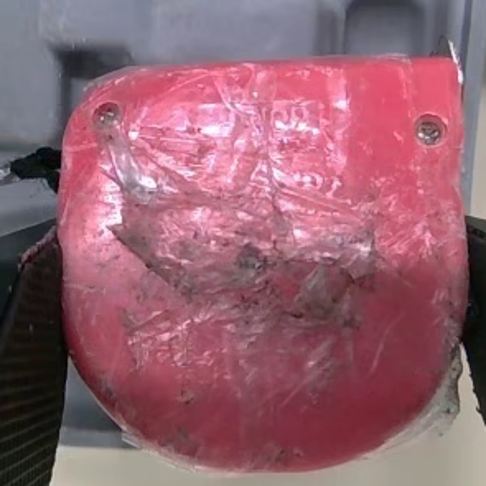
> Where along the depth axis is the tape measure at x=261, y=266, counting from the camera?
3.3 in
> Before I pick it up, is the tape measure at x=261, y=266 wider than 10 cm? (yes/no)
no
